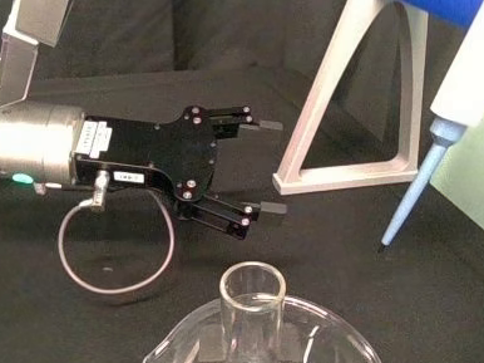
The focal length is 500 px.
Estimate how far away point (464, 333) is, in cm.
37.5
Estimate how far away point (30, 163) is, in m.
0.330
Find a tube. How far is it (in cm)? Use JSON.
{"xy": [252, 287], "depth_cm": 14.3}
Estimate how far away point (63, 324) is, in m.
0.359
